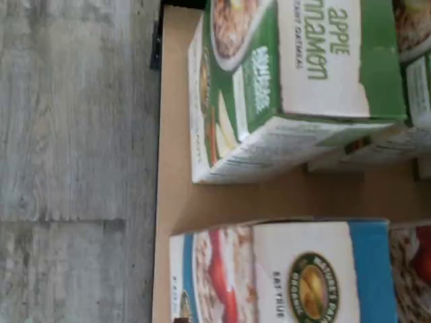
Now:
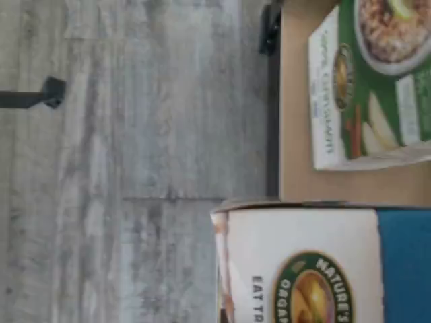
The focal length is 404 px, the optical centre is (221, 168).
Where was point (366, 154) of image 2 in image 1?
[219, 158]
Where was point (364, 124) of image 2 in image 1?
[216, 126]
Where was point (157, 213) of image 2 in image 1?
[27, 238]
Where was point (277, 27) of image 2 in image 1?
[160, 39]
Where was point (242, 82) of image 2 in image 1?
[132, 98]
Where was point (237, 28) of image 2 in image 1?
[128, 44]
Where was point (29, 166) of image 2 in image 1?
out of view
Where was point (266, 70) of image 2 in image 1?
[157, 88]
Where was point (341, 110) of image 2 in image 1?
[203, 116]
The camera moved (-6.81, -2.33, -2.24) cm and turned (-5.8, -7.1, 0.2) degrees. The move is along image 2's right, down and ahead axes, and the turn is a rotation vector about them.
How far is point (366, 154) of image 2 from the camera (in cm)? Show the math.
Same point in image 1: (219, 158)
Lens distortion: small
Corrected for the turn = (219, 158) rotated by (5.8, 7.1, -0.2) degrees = (269, 116)
Disparity in x = 269 − 366 = -97 px
Pixels from centre = 269 − 221 = 48 px
Depth = (focal length × move right − pixels from centre × move ahead) ÷ disparity = (404 × (-6.81) − 48 × (-2.24)) ÷ (-97) = (-2751.24 − (-107.52)) ÷ (-97) = -2643.72 ÷ (-97) = 27.3 cm
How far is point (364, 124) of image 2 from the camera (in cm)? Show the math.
Same point in image 1: (216, 126)
Lens distortion: small
Corrected for the turn = (216, 126) rotated by (5.8, 7.1, -0.2) degrees = (266, 84)
Disparity in x = 266 − 364 = -98 px
Pixels from centre = 266 − 221 = 45 px
Depth = (focal length × move right − pixels from centre × move ahead) ÷ disparity = (404 × (-6.81) − 45 × (-2.24)) ÷ (-98) = (-2751.24 − (-100.8)) ÷ (-98) = -2650.44 ÷ (-98) = 27.0 cm
